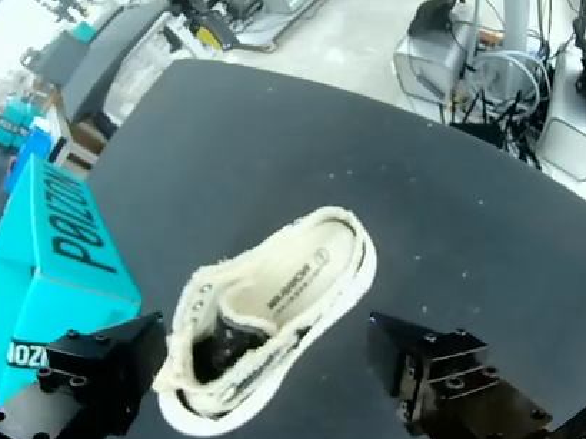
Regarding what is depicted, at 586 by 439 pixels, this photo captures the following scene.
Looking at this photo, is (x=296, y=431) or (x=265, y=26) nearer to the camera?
(x=296, y=431)

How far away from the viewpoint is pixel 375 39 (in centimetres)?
136.7

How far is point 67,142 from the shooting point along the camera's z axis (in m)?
0.977

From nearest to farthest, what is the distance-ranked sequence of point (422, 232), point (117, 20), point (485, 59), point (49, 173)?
point (422, 232), point (49, 173), point (485, 59), point (117, 20)

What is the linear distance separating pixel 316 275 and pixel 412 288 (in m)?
0.082

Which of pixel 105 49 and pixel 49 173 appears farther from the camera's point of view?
pixel 105 49

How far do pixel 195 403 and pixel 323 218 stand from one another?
18.4 cm

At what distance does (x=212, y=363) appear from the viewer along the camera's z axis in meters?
0.216

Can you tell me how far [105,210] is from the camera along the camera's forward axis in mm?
485

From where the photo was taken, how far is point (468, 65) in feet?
2.401

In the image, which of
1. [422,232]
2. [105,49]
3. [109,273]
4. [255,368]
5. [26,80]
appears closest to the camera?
[255,368]

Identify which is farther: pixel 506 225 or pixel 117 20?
pixel 117 20

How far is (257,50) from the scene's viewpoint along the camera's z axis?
1.710 metres

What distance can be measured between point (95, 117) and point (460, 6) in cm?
154.8

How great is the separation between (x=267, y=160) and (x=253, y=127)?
64mm

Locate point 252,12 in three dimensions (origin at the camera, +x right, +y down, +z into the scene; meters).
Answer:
(-0.270, -1.527, 1.831)

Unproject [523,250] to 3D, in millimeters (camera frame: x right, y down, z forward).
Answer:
(197, 27, 201)

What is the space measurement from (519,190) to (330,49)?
1.540 metres

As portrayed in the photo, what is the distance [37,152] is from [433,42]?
167.3 centimetres

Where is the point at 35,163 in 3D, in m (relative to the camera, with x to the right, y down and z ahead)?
(-0.483, -0.105, 0.408)

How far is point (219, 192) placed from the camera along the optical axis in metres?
0.368

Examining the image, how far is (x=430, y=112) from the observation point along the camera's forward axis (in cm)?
97.6

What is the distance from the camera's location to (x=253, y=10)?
71.96 inches
